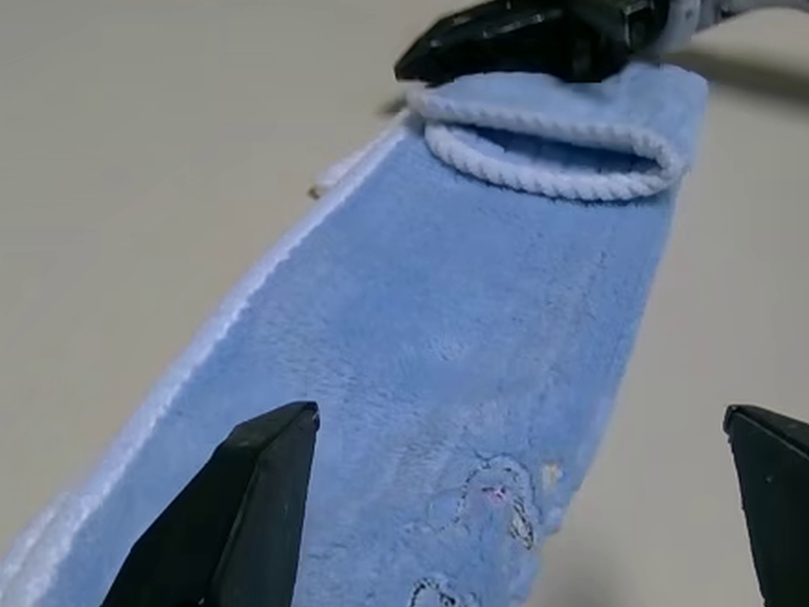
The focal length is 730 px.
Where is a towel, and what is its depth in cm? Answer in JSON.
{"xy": [451, 302], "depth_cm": 22.0}
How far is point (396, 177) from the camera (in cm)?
25.9
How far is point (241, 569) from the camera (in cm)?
8.2
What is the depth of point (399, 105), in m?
0.30
